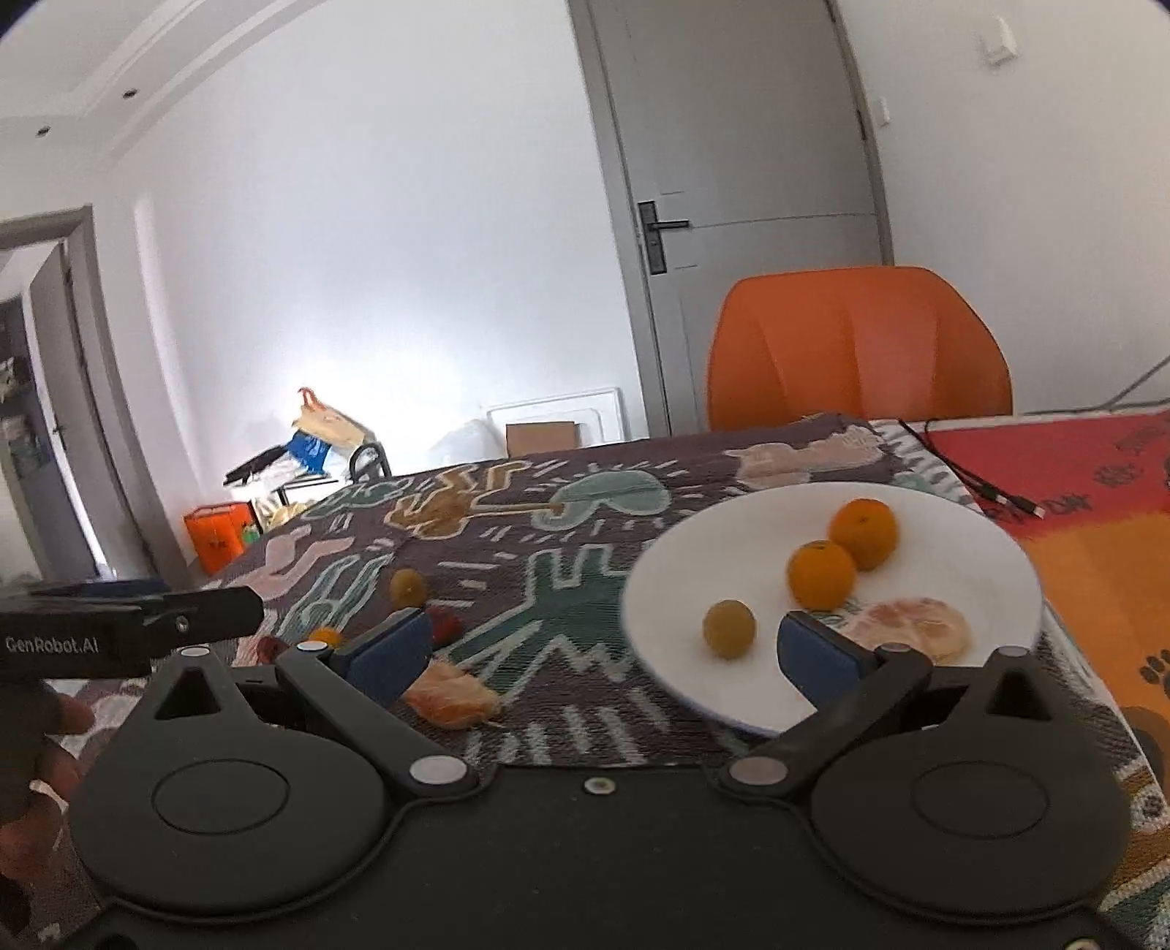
- The yellow-green fruit at (729,625) width?
- about 2.5 centimeters
- Estimate depth: the small orange fruit at (823,572).
- about 25.5 centimeters
- Compute the depth of the yellow-green fruit at (729,625) in camera coordinates.
- about 24.5 centimeters
